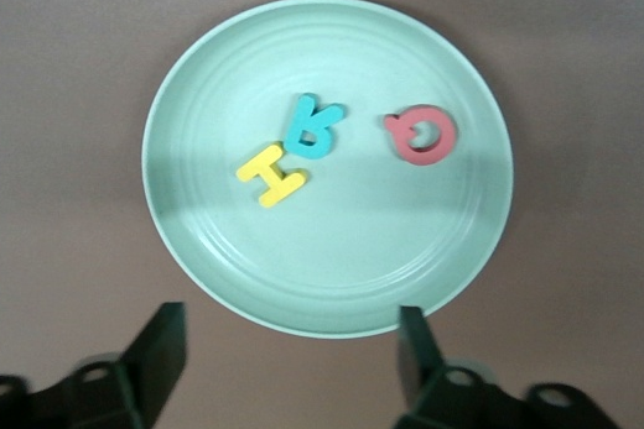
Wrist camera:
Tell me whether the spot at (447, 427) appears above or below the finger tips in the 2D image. The spot at (447, 427) appears below the finger tips in the 2D image.
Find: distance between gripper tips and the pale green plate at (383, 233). I'd put it at 132 millimetres.
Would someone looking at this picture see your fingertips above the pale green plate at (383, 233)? No.
